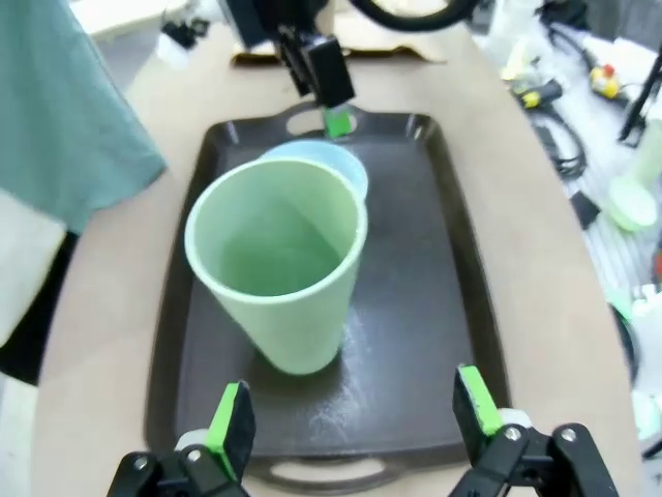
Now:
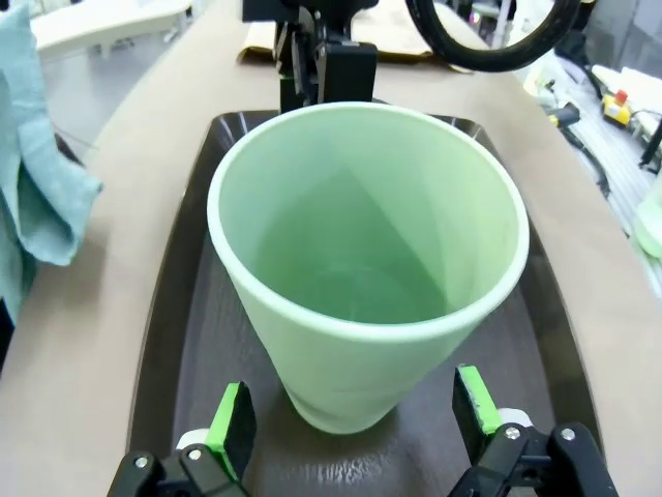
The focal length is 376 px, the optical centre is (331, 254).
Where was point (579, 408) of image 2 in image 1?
[494, 366]
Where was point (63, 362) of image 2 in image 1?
[99, 333]
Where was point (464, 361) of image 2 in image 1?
[400, 324]
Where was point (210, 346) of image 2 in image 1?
[209, 314]
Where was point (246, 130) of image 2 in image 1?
[235, 136]
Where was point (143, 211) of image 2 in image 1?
[154, 210]
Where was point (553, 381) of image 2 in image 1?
[476, 342]
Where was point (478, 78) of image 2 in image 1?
[451, 66]
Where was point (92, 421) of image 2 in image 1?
[123, 375]
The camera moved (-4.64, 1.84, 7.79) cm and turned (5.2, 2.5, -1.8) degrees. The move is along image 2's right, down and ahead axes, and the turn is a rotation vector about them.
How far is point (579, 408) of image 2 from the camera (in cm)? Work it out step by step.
Same point in image 1: (494, 366)
Lens distortion: too large to triangulate
Depth ≈ 19.5 cm
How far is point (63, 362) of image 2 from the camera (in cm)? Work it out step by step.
Same point in image 1: (99, 333)
Lens distortion: too large to triangulate
Depth ≈ 22.0 cm
